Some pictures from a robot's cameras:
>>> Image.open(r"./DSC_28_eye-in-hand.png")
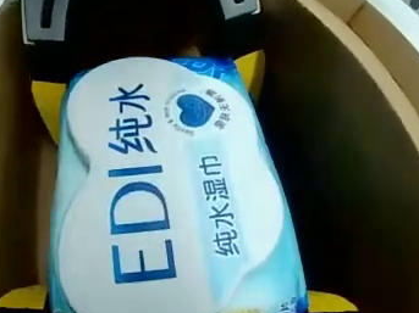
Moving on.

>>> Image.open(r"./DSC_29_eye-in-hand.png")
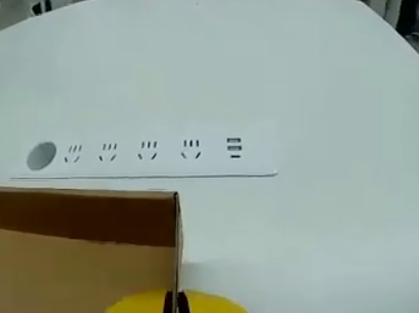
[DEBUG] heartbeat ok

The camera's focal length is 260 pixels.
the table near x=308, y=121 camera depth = 308 millimetres
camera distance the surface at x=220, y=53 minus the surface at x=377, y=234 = 179 millimetres
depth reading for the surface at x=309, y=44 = 429 millimetres
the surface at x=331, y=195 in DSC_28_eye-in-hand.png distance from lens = 101 millimetres
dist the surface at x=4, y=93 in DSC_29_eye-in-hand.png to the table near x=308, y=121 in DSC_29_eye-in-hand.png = 535 millimetres
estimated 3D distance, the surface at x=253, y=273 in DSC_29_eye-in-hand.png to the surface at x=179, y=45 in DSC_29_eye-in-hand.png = 371 millimetres
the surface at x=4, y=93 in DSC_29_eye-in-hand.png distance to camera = 378 millimetres
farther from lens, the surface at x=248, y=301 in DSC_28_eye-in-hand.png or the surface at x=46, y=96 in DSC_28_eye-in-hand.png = the surface at x=46, y=96 in DSC_28_eye-in-hand.png
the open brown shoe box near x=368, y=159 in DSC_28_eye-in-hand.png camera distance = 81 millimetres
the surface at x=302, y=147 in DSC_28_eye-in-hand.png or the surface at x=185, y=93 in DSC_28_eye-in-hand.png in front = the surface at x=185, y=93 in DSC_28_eye-in-hand.png
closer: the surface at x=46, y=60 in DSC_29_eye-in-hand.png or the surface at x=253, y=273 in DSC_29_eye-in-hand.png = the surface at x=253, y=273 in DSC_29_eye-in-hand.png
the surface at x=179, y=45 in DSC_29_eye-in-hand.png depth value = 415 millimetres
